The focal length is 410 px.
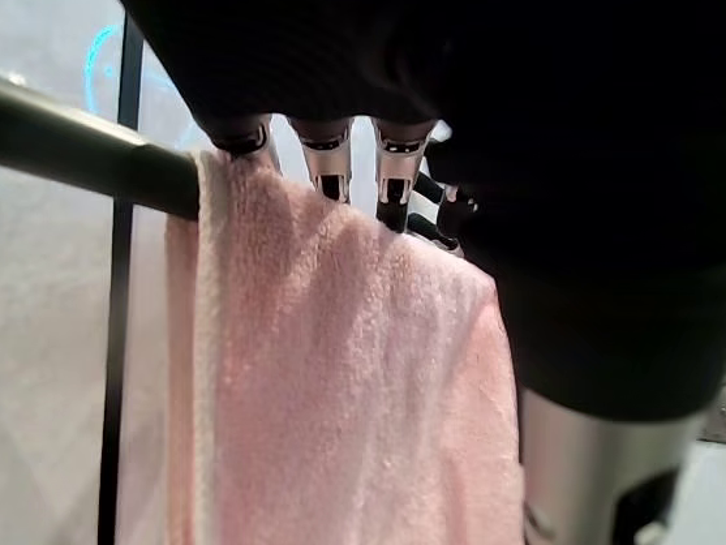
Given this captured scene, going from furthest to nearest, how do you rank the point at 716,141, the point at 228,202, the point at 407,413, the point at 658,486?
the point at 407,413, the point at 228,202, the point at 658,486, the point at 716,141

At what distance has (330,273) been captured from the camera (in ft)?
0.495

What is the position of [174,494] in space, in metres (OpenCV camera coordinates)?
(-0.057, 0.068, 0.122)

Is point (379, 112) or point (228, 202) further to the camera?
point (228, 202)

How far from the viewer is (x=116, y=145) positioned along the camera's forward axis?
0.082 metres

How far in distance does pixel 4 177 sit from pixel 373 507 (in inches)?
7.33

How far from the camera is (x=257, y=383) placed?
13.2 centimetres

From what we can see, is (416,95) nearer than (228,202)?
Yes

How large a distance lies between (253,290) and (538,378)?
0.087 meters

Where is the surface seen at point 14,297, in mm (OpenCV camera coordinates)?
(-115, 9, 137)

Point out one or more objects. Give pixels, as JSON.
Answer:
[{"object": "dark bar", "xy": [63, 138]}]

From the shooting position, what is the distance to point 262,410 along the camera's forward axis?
5.31 inches

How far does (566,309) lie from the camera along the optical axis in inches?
2.33

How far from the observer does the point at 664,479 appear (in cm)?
7.2

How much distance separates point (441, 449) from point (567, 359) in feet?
0.532

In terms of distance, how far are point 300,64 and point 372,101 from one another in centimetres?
1.6

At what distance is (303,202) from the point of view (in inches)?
5.57

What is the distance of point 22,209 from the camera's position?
0.141 meters
